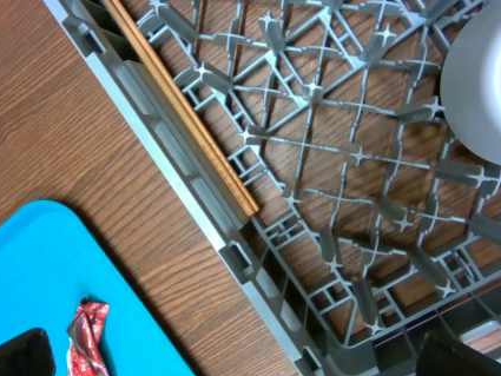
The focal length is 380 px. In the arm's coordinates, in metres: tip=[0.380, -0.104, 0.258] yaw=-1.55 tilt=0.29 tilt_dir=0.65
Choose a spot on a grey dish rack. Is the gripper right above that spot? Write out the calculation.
Grey dish rack: pixel (353, 363)
Going straight down, the gripper lands at: (285, 195)
Gap right in the picture ≈ 0.063 m
Gap up in the picture ≈ -0.133 m
Picture right, in the arm's axes = (cos(yaw), sin(yaw)) = (cos(-1.55), sin(-1.55)) = (0.021, -1.000)
Picture up, in the arm's axes = (-sin(yaw), cos(yaw)) = (1.000, 0.021)
Move = gap right * picture right + gap up * picture up = 0.063 * (0.021, -1.000) + (-0.133) * (1.000, 0.021) = (-0.132, -0.066) m
Target = tip + move = (0.380, -0.104) + (-0.132, -0.066) = (0.248, -0.170) m
Length of the move = sqrt((-0.132)^2 + (-0.066)^2) = 0.148 m
Lined up (within 0.02 m)? 0.148 >= 0.02, so no
